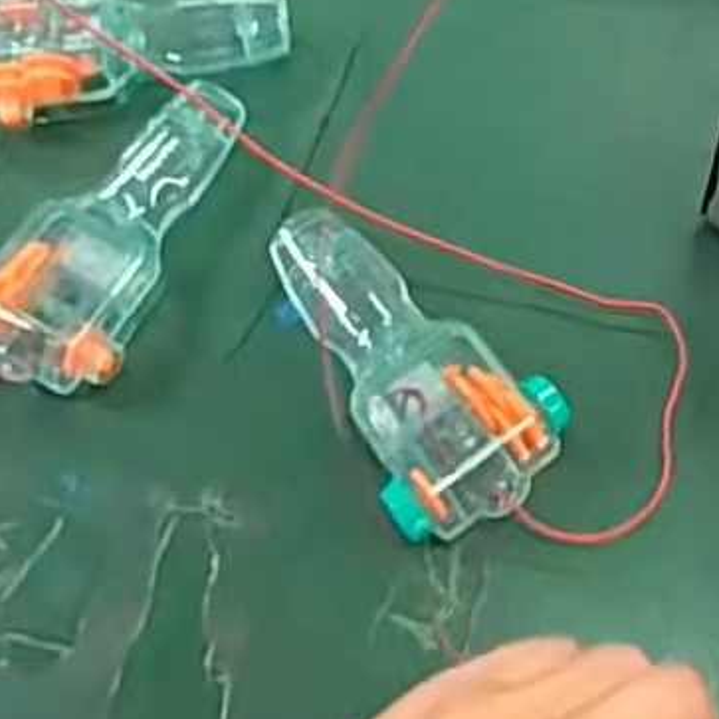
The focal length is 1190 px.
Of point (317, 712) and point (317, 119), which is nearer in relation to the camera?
point (317, 712)

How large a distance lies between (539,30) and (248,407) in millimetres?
188

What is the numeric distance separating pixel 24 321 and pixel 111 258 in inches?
1.42

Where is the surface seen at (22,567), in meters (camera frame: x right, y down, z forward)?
(-0.109, 0.065, 0.428)

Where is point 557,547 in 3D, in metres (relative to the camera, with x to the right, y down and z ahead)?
(0.068, 0.062, 0.414)

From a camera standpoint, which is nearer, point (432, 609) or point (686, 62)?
point (432, 609)

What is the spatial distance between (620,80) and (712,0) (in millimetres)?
54

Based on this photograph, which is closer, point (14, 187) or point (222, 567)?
point (222, 567)

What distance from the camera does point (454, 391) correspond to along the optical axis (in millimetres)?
409

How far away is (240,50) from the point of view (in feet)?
1.565

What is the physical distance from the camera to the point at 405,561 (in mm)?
412

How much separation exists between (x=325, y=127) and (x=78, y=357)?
0.129 m

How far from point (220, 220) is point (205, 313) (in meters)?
0.037

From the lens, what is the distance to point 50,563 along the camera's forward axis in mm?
428

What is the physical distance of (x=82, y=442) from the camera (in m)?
0.441

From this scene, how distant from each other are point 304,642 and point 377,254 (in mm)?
131

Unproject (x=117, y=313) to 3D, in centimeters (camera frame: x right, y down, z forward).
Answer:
(-8.4, -1.8, 43.9)

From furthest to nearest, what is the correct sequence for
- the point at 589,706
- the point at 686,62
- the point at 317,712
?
1. the point at 686,62
2. the point at 317,712
3. the point at 589,706

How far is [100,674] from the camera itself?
414mm

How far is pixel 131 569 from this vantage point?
0.425 m

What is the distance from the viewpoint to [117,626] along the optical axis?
41.9 centimetres

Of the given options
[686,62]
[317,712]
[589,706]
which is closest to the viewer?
[589,706]

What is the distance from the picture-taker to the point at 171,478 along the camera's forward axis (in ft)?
1.426
